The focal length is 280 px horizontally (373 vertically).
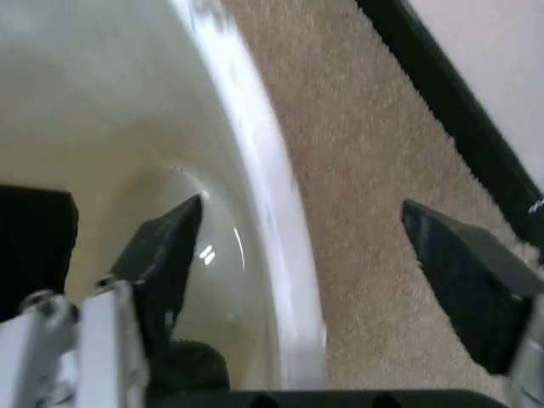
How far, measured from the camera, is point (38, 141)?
0.179m

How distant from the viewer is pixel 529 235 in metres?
0.286

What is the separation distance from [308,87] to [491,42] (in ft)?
0.587

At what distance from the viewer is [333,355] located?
314 millimetres

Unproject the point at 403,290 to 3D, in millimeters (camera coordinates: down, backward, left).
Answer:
(73, -315, -154)

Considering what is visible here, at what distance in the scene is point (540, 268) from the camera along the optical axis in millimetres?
293

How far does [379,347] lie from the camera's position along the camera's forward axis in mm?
311

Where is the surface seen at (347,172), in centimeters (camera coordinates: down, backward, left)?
(-3.0, -33.2, -9.4)

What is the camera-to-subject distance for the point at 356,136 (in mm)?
335

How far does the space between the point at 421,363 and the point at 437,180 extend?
156 millimetres

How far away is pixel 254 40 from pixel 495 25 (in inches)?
9.56

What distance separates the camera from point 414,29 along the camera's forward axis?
0.284 meters

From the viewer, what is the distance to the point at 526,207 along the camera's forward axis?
0.893 ft

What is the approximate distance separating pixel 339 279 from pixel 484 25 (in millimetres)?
222

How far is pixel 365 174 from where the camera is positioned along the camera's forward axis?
1.081 feet

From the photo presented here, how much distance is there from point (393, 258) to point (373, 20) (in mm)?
211

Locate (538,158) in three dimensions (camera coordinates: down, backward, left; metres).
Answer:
(-0.031, -0.243, -0.240)

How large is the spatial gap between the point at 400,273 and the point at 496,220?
11.4 centimetres
